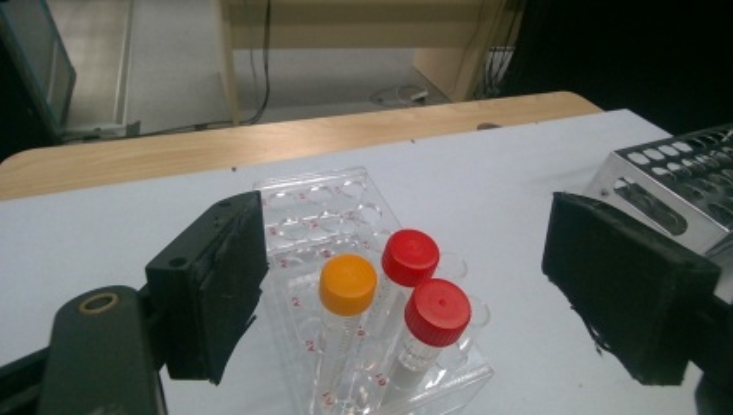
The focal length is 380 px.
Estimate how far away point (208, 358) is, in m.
0.07
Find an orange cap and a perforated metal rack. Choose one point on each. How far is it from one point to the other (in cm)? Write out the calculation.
Orange cap: at (346, 287), depth ≈ 13.3 cm
Perforated metal rack: at (662, 178), depth ≈ 30.6 cm
Offset across the image ≈ 25.7 cm
Depth offset = 30.6 - 13.3 = 17.3 cm
Straight-line distance = √(offset across the image² + depth offset²) = √(25.7² + 17.3²) = 31.0 cm
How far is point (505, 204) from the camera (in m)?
0.37
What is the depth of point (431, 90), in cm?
212.6
